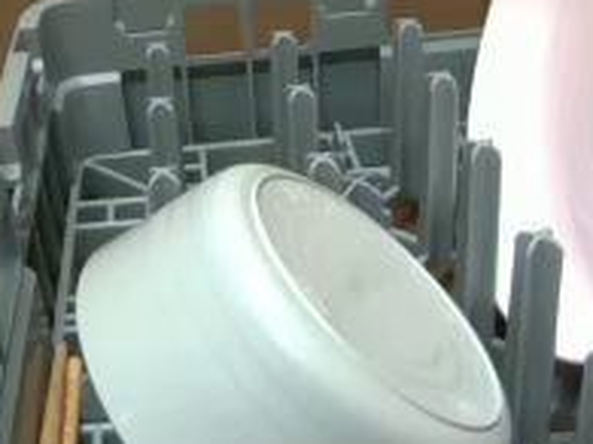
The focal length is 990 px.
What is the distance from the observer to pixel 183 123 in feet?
1.59

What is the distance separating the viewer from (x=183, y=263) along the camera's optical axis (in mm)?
232

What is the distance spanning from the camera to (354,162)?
0.48m

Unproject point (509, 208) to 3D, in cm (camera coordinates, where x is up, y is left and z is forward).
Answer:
(0.6, -7.3, 36.7)

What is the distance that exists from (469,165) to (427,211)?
8.3cm

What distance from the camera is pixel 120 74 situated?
0.47m

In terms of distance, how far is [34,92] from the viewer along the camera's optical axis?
1.327ft

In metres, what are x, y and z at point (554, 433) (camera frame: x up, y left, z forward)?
(-0.064, -0.078, 0.334)

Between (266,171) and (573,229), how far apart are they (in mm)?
132

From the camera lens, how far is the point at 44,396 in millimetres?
339

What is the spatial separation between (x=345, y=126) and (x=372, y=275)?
24.0 cm

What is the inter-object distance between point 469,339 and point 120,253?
0.10m

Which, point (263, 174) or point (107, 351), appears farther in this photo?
point (263, 174)

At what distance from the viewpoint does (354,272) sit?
0.850ft

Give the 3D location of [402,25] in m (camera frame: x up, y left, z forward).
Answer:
(0.086, -0.045, 0.438)

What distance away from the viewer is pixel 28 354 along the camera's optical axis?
0.32 meters

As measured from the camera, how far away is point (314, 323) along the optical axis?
222 mm

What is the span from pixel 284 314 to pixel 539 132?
0.617 feet

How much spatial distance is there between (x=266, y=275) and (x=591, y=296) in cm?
14.1
